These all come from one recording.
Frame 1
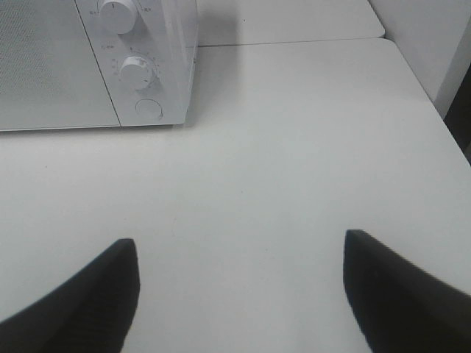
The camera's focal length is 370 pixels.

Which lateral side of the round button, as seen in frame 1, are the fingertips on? right
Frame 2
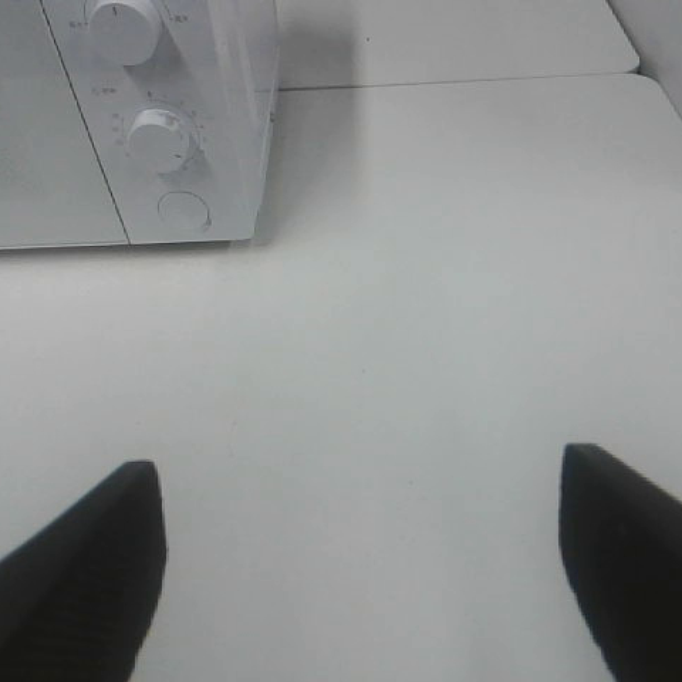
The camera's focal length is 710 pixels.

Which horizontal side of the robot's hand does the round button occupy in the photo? left
